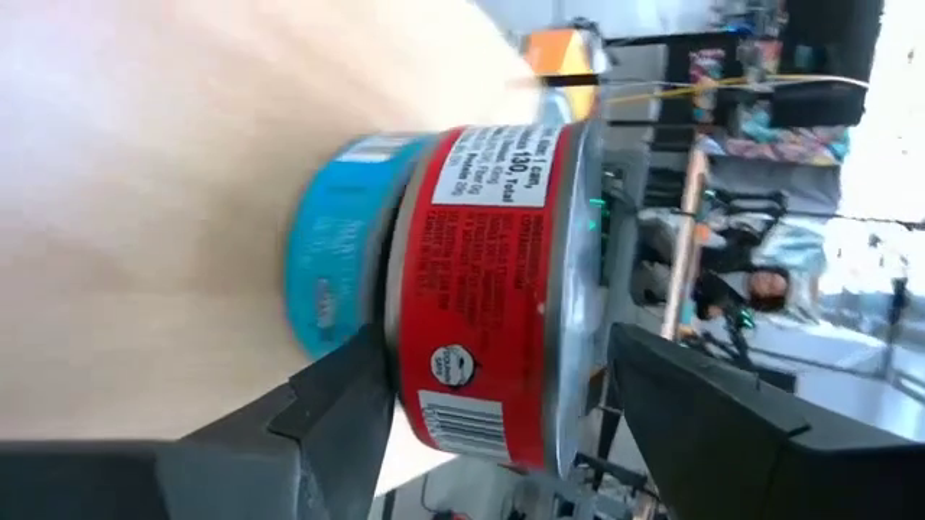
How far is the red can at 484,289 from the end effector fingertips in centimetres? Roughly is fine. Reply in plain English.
Straight-line range from the fingertips to the red can at 484,289: 2 centimetres.
